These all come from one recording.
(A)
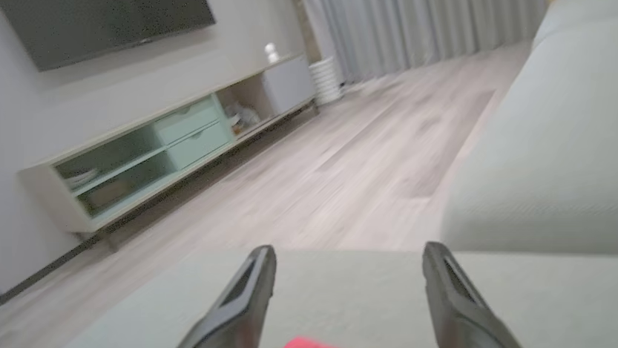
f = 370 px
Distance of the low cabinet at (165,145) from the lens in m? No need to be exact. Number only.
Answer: 2.1
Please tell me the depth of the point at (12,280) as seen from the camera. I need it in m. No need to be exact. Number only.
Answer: 1.8
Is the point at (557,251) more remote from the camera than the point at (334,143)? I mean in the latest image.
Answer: No.
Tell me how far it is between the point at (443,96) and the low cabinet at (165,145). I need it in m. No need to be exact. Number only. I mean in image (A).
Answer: 1.7
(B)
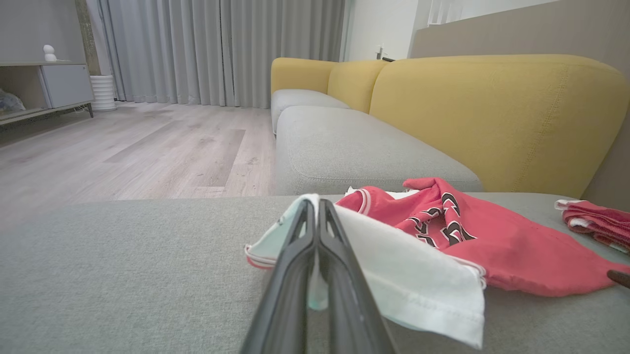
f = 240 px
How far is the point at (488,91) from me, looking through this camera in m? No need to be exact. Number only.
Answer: 0.7
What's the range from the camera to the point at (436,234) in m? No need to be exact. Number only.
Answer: 0.3
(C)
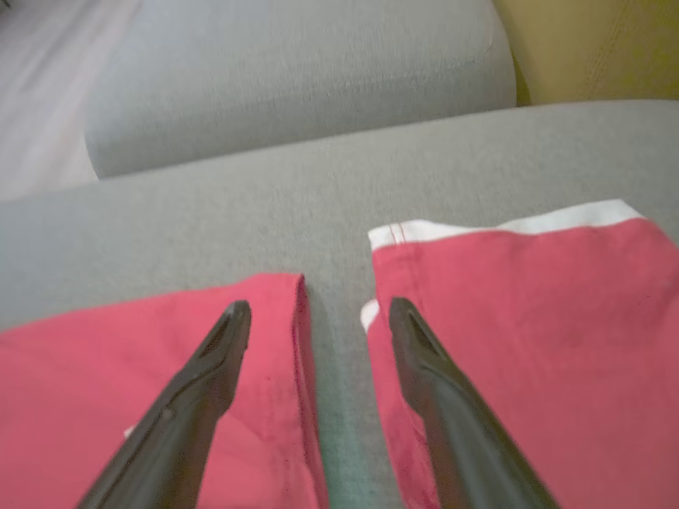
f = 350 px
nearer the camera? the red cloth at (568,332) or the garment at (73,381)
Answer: red cloth
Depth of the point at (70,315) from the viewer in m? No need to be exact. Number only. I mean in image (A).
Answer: 1.4
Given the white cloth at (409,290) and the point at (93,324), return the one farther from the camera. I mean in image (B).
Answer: point at (93,324)
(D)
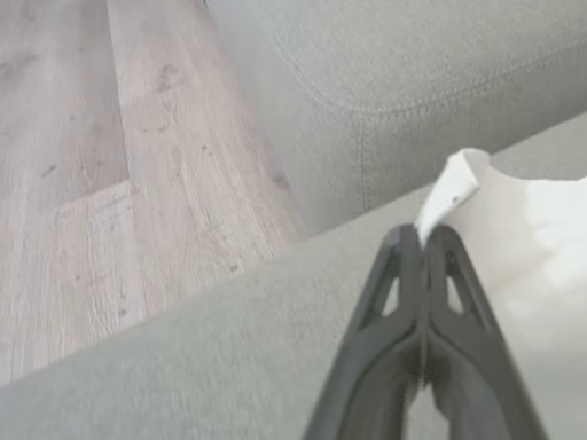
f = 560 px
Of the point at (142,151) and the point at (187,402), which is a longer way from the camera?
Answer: point at (142,151)
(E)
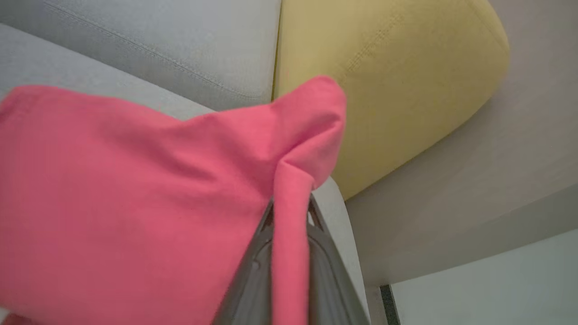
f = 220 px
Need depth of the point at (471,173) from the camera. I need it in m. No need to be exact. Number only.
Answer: 0.4
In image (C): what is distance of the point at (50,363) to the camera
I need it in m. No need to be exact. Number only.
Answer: 0.2
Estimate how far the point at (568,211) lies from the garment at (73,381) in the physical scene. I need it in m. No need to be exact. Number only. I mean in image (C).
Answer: 0.3
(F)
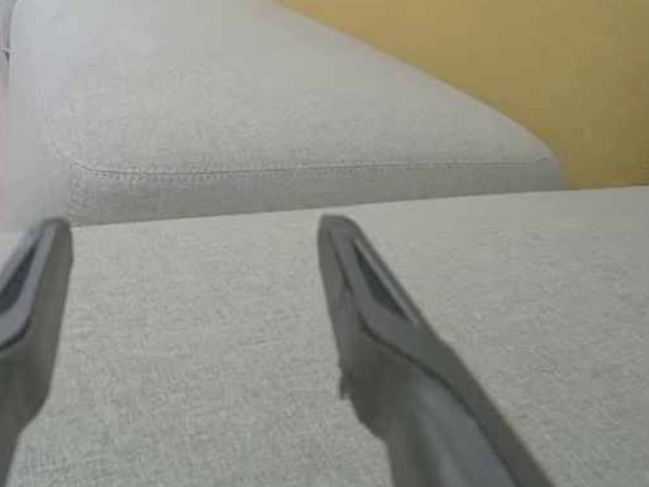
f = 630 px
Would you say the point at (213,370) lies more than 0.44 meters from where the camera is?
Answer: No.
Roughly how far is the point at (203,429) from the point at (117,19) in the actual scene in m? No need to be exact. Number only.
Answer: 0.8
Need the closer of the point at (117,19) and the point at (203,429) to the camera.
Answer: point at (203,429)
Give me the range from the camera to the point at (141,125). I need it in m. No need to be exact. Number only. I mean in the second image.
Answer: 2.1
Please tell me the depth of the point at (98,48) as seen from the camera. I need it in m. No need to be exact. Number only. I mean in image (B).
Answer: 2.7
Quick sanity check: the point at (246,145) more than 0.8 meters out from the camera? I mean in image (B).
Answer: Yes.
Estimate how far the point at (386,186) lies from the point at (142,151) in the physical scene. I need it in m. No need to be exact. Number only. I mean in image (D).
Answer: 0.8
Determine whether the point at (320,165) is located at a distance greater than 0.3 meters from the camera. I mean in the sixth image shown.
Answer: Yes.
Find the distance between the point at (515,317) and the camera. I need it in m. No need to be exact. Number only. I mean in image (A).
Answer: 0.2
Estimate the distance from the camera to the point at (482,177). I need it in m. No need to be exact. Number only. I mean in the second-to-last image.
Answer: 0.4
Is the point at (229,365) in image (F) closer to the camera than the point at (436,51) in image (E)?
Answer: Yes.
